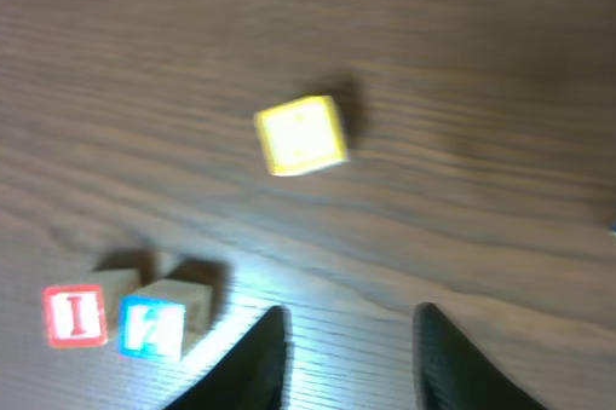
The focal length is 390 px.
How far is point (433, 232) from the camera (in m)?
0.199
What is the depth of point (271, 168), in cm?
20.6
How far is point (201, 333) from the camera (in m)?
0.206
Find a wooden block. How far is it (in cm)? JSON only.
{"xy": [80, 301], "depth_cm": 18.7}
